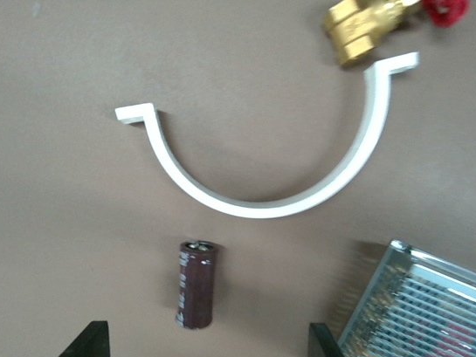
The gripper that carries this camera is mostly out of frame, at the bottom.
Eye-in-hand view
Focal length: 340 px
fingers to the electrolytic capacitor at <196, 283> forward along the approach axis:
8.2 centimeters
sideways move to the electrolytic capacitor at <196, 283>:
1.4 centimeters left
